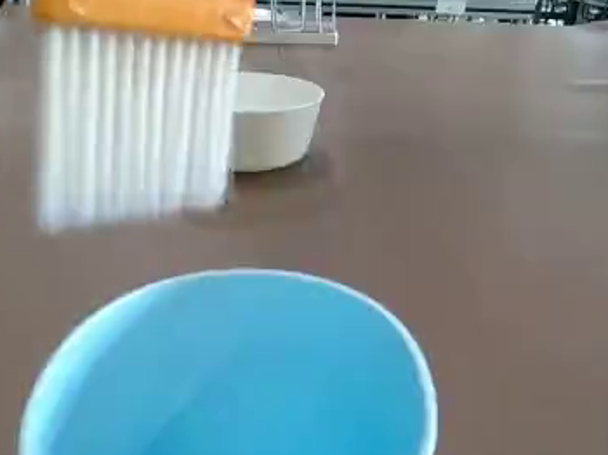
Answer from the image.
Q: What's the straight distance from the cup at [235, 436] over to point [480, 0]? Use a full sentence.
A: A straight line from the cup at [235, 436] to point [480, 0] would be 202.9 cm long.
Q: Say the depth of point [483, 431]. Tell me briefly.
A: The depth at point [483, 431] is 22.9 cm.
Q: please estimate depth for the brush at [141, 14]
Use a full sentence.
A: The camera is separated from the brush at [141, 14] by 17.3 cm.
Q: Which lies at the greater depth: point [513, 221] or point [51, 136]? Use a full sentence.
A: Depth comparison of point [513, 221] and point [51, 136]: the farther is point [513, 221].
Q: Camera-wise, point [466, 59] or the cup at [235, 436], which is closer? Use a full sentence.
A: Of point [466, 59] and the cup at [235, 436], the shallower in depth is the cup at [235, 436].
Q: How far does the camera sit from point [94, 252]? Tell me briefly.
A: The z-distance from the camera to point [94, 252] is 34.3 cm.
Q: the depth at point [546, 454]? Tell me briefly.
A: In camera coordinates, point [546, 454] has a depth of 22.1 cm.
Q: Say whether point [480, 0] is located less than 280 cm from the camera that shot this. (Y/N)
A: Y
